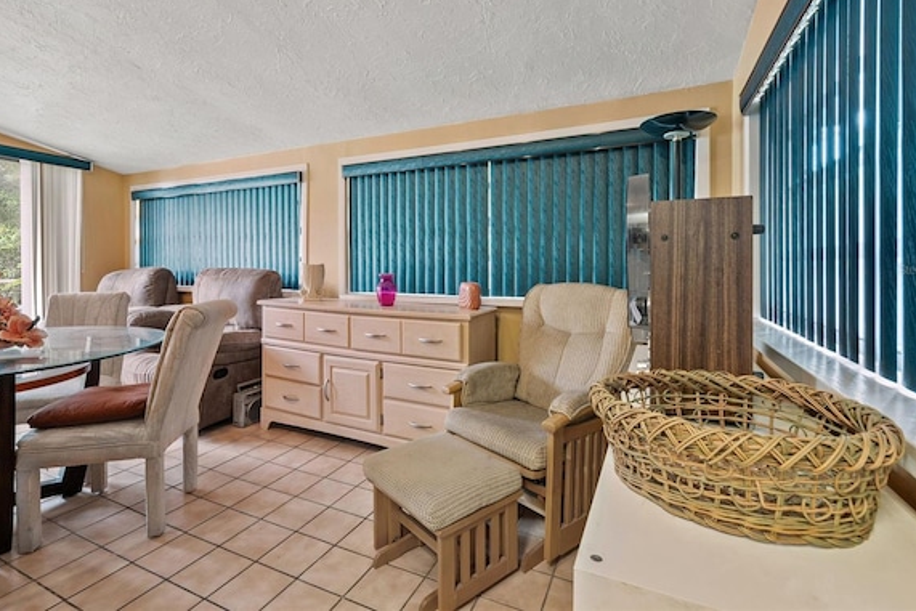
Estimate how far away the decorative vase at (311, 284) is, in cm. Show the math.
Opposite edges: (313, 263), (312, 299)
Real size: about 27.2 cm
Apparent size = sqrt((313 - 312)^2 + (299 - 263)^2) = 36 px
Focal length: about 460 px
Distance from the camera = focal length * real size / apparent size = 460 * 27.2 / 36 = 347.6 cm
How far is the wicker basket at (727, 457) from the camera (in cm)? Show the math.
Opposite edges: (590, 392), (900, 461)
Real size: about 37.7 cm
Apparent size = sqrt((900 - 590)^2 + (461 - 392)^2) = 318 px
Distance from the camera = focal length * real size / apparent size = 460 * 37.7 / 318 = 54.5 cm
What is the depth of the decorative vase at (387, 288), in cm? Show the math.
Opposite edges: (386, 272), (386, 307)
Real size: about 24.1 cm
Apparent size = 307 - 272 = 35 px
Distance from the camera = focal length * real size / apparent size = 460 * 24.1 / 35 = 316.7 cm
